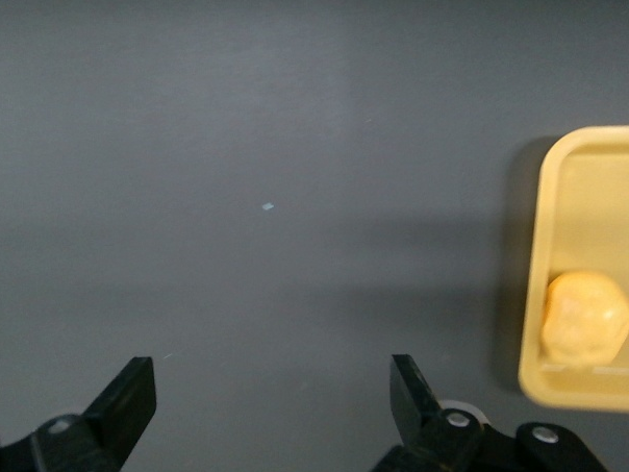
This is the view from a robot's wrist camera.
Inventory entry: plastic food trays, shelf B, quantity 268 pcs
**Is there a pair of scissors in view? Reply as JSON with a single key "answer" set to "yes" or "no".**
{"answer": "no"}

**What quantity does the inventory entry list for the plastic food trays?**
The entry lists 268 pcs.

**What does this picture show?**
A plain grey surface with a yellow tray holding a rounded yellow-orange object at the right edge, and black gripper fingers along the bottom.

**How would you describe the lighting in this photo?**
Dim, with soft shadows.

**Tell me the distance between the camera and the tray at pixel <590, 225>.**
about 376 mm

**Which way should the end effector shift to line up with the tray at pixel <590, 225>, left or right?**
right

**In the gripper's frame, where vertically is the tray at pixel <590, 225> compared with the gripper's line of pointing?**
up: 47 mm

